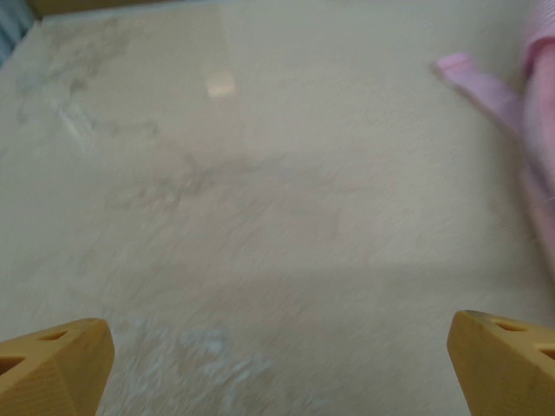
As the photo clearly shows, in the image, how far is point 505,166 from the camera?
0.620 feet

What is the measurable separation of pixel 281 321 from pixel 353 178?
9.1 cm

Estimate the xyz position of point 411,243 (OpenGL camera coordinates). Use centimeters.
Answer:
(6.8, -1.9, -16.7)

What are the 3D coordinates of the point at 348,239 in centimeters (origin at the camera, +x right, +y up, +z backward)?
(3.8, -1.7, -17.1)

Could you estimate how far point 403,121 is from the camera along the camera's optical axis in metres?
0.22

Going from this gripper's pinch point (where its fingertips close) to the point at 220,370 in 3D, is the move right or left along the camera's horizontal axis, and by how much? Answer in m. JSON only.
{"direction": "left", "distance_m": 0.023}

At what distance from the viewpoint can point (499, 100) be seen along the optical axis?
0.22 metres

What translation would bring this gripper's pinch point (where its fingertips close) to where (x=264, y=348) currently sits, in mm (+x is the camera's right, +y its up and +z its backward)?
(-5, -27, -50)

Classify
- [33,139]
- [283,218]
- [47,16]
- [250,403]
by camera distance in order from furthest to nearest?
[47,16] → [33,139] → [283,218] → [250,403]

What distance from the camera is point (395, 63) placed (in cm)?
25.8

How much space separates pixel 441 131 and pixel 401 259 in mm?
98

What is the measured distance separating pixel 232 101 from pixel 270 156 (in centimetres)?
6.6

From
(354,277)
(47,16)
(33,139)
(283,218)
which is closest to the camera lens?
(354,277)

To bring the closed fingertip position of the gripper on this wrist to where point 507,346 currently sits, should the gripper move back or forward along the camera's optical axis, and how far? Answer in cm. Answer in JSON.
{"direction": "back", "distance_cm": 2.3}

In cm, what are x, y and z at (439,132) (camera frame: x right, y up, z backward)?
(10.4, 4.6, -21.0)

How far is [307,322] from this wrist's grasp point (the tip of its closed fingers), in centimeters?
5.9

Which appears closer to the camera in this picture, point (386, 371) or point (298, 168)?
point (386, 371)

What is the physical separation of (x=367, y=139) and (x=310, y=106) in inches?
1.96

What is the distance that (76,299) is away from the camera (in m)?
0.17

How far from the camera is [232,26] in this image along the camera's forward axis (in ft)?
1.05

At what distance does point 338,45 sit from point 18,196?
0.857 ft

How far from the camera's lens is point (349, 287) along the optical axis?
0.16 m

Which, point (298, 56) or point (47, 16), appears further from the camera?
point (47, 16)

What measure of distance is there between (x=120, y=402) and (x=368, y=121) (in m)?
0.20

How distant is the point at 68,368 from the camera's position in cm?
7.7

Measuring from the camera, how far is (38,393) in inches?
2.68

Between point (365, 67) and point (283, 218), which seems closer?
point (283, 218)
